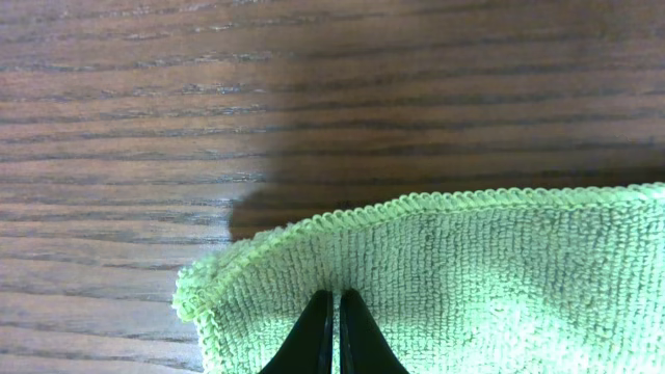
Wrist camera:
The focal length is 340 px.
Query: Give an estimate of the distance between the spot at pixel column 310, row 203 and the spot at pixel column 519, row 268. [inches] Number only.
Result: 2.2
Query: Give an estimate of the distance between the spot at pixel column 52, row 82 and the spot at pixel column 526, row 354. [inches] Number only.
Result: 5.9
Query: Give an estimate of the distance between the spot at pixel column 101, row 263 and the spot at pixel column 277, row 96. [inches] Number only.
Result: 2.9
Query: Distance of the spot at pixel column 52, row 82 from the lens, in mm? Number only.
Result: 91
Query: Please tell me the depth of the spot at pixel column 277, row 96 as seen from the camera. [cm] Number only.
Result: 8.7
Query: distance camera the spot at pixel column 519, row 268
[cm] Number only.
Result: 8.6
